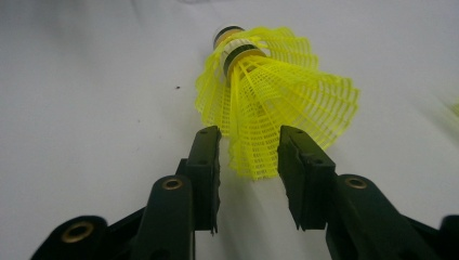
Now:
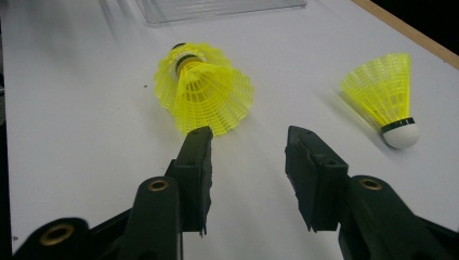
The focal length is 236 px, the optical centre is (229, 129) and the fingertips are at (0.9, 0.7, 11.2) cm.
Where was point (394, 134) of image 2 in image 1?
out of view
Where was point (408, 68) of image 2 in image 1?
out of view
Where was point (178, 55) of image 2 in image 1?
[228, 45]
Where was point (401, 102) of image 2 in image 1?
out of view
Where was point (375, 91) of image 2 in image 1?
out of view
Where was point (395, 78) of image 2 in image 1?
out of view
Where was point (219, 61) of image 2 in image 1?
[293, 56]
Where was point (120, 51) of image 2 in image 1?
[145, 36]
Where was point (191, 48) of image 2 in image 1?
[248, 34]
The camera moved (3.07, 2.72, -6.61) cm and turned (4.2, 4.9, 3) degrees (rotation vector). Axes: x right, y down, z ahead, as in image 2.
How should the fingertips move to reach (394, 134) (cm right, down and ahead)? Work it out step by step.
Match in image 1: out of view, so can't triangulate
Estimated depth ≈ 21.0 cm
Right of the camera ≈ 14.9 cm
Down from the camera ≈ 0.4 cm
Offset = (right, down, depth) - fingertips = (14.9, 0.4, 21.0) - (0.9, 0.7, 11.2) = (14.0, -0.3, 9.8) cm
Would closing now pinch that exact spot? no
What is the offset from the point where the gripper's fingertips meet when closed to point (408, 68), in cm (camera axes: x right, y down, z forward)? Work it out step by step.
Match in image 1: out of view, so can't triangulate
Estimated depth ≈ 21.3 cm
Right of the camera ≈ 16.4 cm
Down from the camera ≈ -5.6 cm
Offset = (right, down, depth) - fingertips = (16.4, -5.6, 21.3) - (0.9, 0.7, 11.2) = (15.5, -6.3, 10.1) cm
Would closing now pinch that exact spot? no
